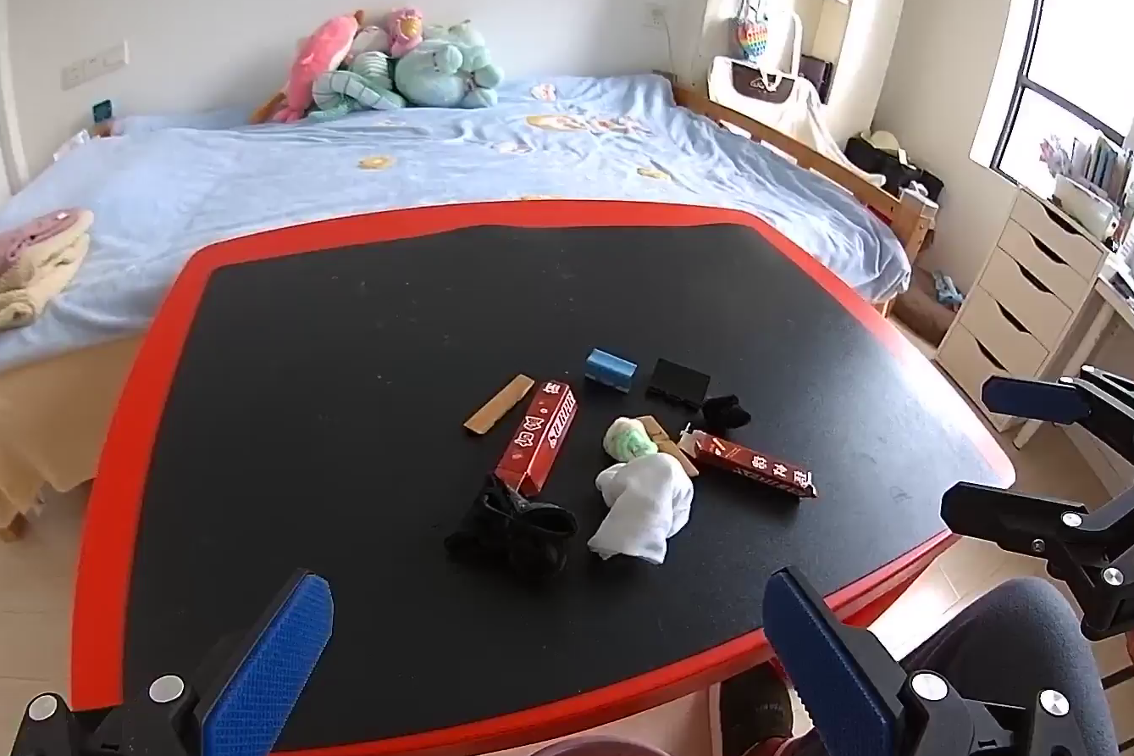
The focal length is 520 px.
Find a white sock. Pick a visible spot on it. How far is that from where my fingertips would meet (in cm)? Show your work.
Where the fingertips would meet: at (546, 568), depth: about 13.1 cm
White sock: at (639, 508), depth: about 23.6 cm
Forward = object depth - fingertip depth = 23.6 - 13.1 = 10.5 cm
Right of the fingertips: about 4.3 cm
Down from the fingertips: about 0.0 cm
Straight-line distance = sqrt(forward^2 + right^2 + down^2) = sqrt(10.5^2 + 4.3^2 + 0.0^2) = 11.3 cm
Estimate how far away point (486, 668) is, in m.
0.215
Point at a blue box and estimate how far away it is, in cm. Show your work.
Location: (610, 368)
Edge pixels: (585, 360), (633, 381)
Apparent span = sqrt((633 - 585)^2 + (381 - 360)^2) = 52 px
Real span: about 3.5 cm
Distance = focal length * real span / apparent span = 520 * 3.5 / 52 = 35.0 cm
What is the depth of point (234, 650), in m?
0.077
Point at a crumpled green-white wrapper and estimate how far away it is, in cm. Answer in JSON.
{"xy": [627, 440], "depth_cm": 29.7}
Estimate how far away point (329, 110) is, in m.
1.033
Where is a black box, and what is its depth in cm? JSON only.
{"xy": [677, 380], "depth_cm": 34.8}
